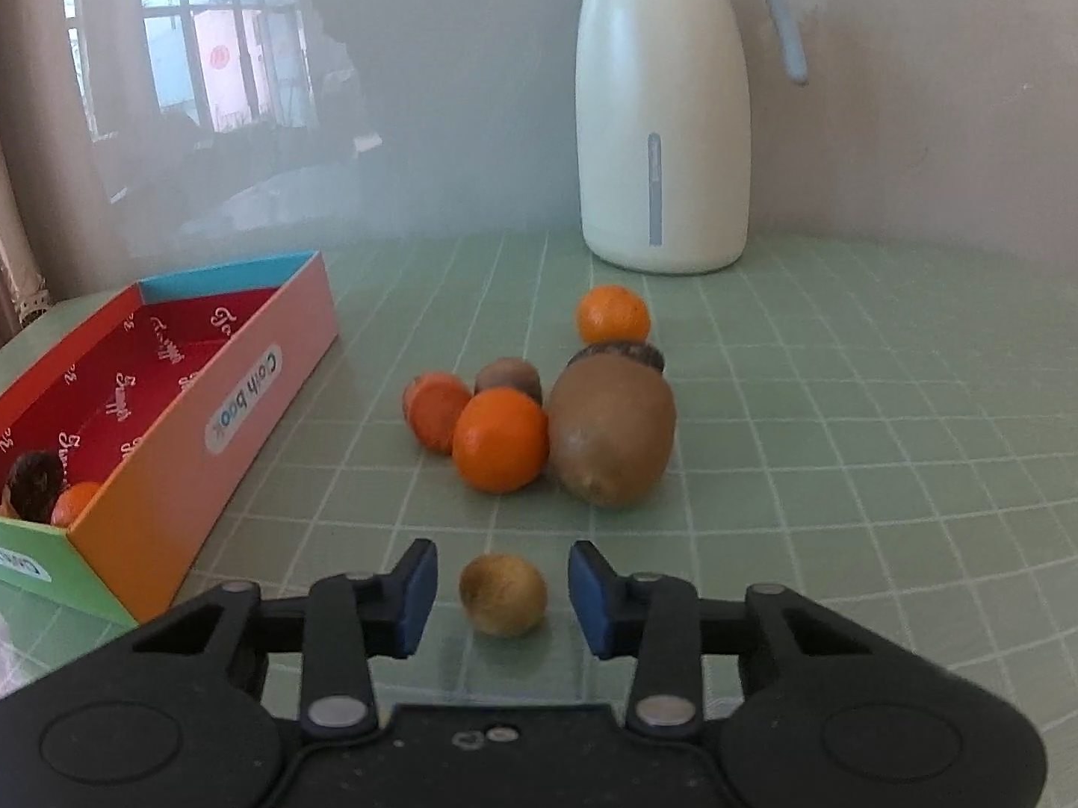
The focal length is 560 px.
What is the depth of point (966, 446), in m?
0.194
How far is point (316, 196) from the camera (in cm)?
48.6
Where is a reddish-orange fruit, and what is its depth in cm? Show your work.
Location: (433, 408)
Edges: (419, 443), (445, 373)
Size in the image = √((445 − 419)² + (443 − 373)²) = 75 px
True size ≈ 3.1 cm
Distance from the camera = focal length × true size ÷ size in the image = 560 × 3.1 ÷ 75 = 23.1 cm
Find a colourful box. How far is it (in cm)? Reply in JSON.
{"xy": [165, 429], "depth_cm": 17.9}
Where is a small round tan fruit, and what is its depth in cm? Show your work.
Location: (503, 594)
Edges: (459, 596), (547, 596)
Size in the image = 547 − 459 = 88 px
True size ≈ 2.5 cm
Distance from the camera = focal length × true size ÷ size in the image = 560 × 2.5 ÷ 88 = 15.9 cm
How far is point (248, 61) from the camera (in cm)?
40.8
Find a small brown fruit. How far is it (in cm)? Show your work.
Location: (509, 378)
Edges: (477, 372), (540, 382)
Size in the image = √((540 − 477)² + (382 − 372)²) = 64 px
True size ≈ 2.7 cm
Distance from the camera = focal length × true size ÷ size in the image = 560 × 2.7 ÷ 64 = 23.6 cm
